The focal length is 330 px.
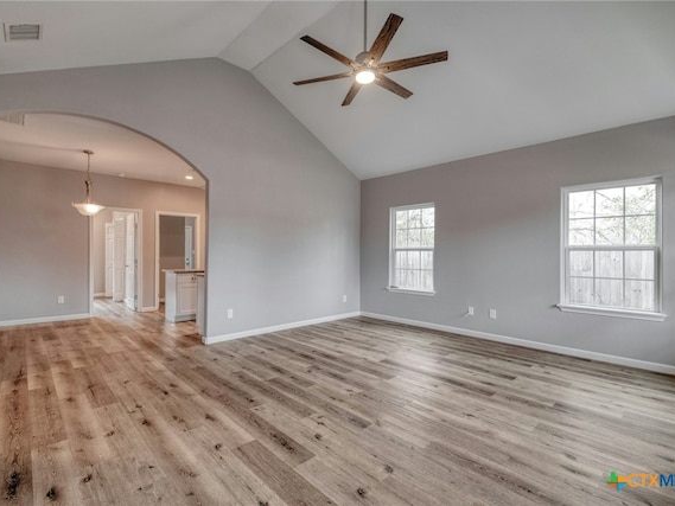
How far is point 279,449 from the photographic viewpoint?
2081 mm

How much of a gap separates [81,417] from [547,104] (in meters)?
5.45

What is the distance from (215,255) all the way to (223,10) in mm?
2789

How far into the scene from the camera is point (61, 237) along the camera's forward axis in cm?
602

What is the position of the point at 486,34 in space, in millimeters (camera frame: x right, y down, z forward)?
(1511, -2219, 3381)

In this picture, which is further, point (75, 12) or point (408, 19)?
point (408, 19)

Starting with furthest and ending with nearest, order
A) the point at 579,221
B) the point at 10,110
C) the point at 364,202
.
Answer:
1. the point at 364,202
2. the point at 579,221
3. the point at 10,110

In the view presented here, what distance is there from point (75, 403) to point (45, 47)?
2986 millimetres

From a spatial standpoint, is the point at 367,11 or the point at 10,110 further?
the point at 367,11

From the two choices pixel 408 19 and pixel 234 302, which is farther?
pixel 234 302

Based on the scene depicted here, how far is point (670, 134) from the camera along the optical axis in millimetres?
3560

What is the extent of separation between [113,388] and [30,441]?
88 centimetres

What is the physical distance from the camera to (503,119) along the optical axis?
422 centimetres

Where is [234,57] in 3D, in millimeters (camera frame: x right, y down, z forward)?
(-1418, -2673, 4428)

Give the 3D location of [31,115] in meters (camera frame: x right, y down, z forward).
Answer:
(-3.78, -1.70, 3.92)

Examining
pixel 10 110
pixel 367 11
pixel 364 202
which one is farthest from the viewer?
pixel 364 202

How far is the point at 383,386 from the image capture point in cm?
310

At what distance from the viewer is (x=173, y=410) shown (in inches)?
101

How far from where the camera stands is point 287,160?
5374 mm

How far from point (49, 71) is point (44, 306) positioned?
4.65 meters

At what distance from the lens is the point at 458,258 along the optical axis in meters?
5.16

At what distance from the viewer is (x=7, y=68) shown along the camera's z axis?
9.17 ft

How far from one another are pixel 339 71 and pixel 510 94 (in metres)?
2.14
